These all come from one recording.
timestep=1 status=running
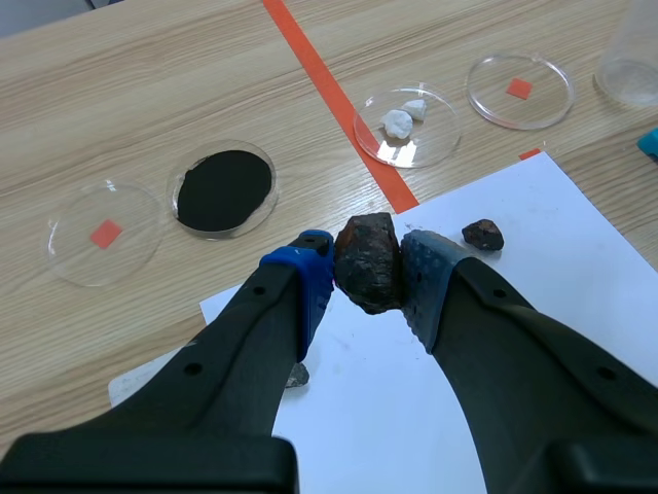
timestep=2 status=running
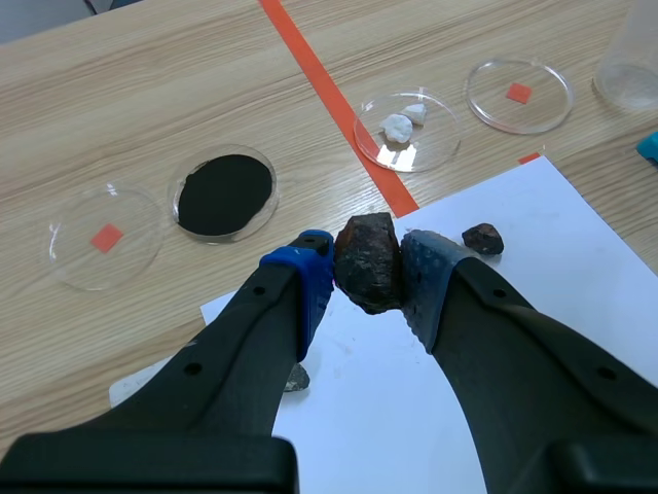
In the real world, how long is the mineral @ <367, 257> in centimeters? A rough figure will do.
4 centimeters.

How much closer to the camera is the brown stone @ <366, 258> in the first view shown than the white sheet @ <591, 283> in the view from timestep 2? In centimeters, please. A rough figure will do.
15 centimeters.

